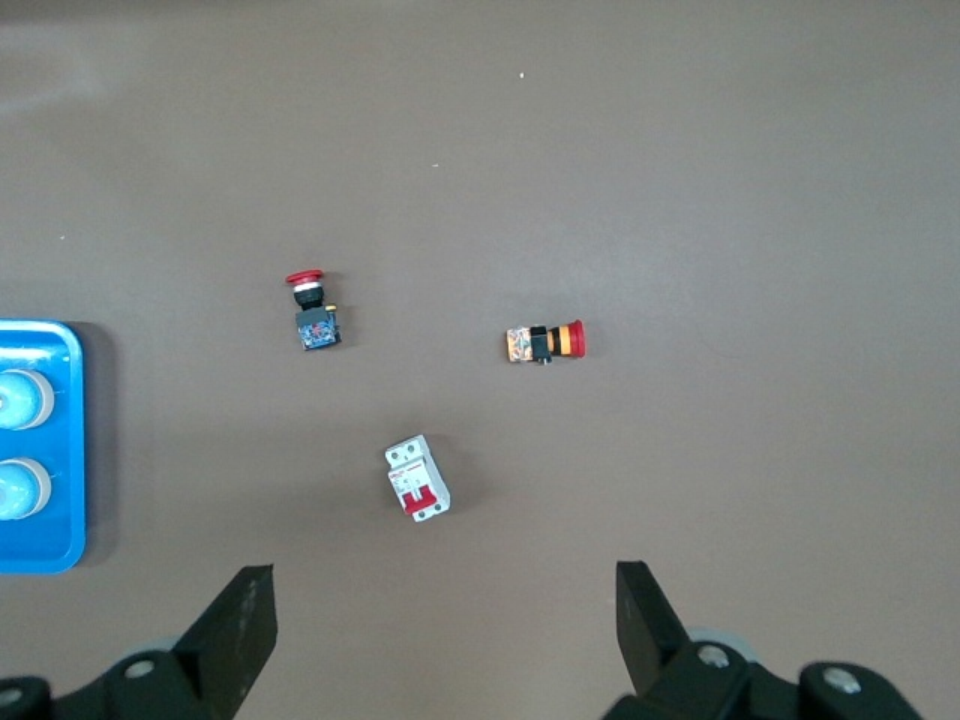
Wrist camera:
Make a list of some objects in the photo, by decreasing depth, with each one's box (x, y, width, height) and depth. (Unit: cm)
blue plastic tray: [0, 320, 86, 253]; 62.3 cm
small electronic component: [286, 268, 54, 82]; 58.2 cm
small electronic component: [507, 320, 79, 44]; 57.9 cm
white circuit breaker: [386, 435, 64, 87]; 55.0 cm

